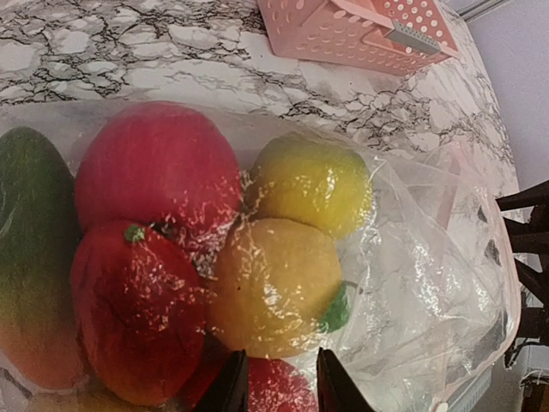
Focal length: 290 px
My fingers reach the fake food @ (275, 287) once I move 0.003 m left, 0.016 m up and 0.024 m forward.
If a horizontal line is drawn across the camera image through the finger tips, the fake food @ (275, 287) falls above it.
